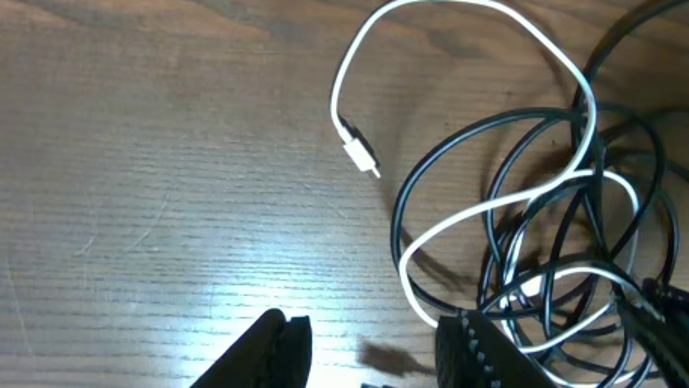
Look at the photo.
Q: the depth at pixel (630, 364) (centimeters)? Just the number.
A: 31.2
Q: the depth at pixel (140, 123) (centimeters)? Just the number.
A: 23.1
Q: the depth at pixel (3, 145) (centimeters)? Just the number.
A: 22.5
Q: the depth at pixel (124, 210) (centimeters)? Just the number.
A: 24.0
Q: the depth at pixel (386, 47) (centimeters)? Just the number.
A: 24.1
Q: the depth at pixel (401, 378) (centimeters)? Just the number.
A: 28.6
